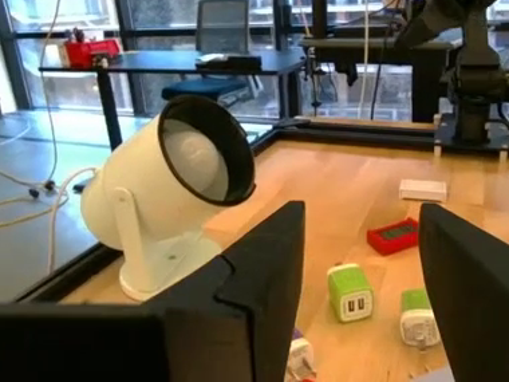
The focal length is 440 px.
I'm curious how wide the green charger seen at (350, 290) is.
Answer: I'd put it at 36 millimetres.
For the log: distance between the green charger seen at (350, 290) and the red charger seen at (391, 239)?
Answer: 122 millimetres or so.
hey which is further back, the green charger seen at (350, 290) or the red charger seen at (391, 239)
Answer: I'd go with the red charger.
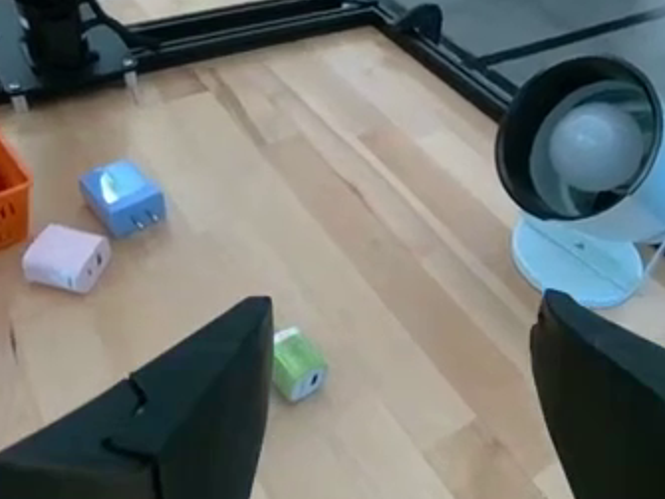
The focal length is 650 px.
I'm curious how wide the blue block seen at (124, 197) is.
Answer: I'd put it at 49 millimetres.
